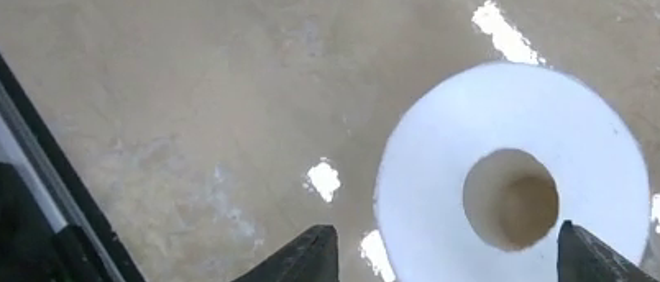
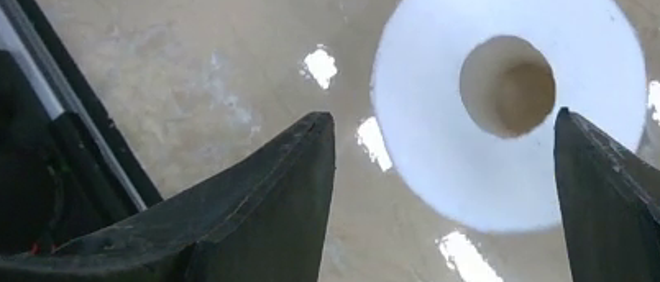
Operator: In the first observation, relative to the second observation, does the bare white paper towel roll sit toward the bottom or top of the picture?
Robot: Bottom.
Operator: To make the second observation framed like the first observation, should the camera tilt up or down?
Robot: Up.
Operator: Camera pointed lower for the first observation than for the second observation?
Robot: No.
